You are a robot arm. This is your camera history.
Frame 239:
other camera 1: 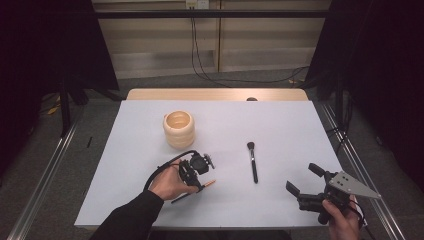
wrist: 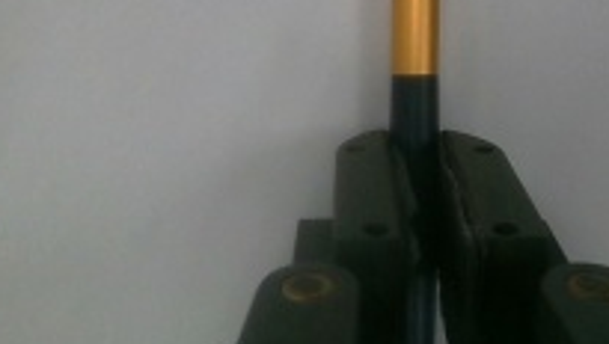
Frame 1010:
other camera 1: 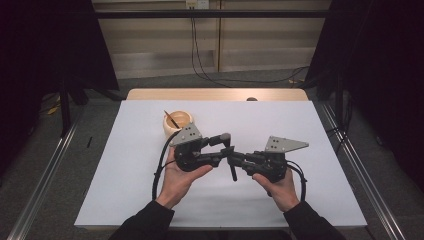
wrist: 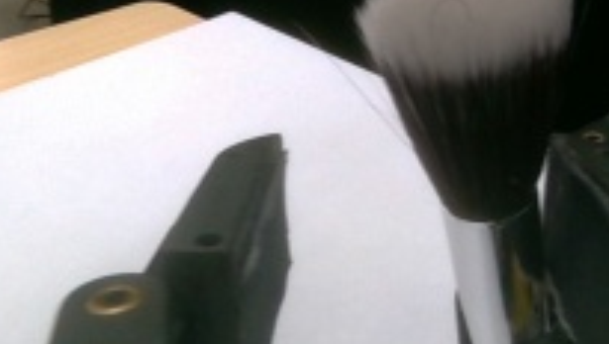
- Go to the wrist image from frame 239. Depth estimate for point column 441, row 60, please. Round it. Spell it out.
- four inches
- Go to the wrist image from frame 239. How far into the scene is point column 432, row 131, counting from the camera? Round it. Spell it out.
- four inches
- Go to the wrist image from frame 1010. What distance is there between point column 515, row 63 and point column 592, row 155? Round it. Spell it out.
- one inch
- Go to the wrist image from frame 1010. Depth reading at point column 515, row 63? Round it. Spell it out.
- three inches
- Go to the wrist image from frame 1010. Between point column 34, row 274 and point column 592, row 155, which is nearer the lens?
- point column 592, row 155
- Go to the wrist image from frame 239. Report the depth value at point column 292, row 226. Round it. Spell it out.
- four inches
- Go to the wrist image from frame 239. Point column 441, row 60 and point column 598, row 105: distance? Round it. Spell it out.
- one inch
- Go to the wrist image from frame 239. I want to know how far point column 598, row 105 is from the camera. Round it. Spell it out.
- four inches
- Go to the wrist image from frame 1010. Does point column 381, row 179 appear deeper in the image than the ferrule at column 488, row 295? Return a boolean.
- true
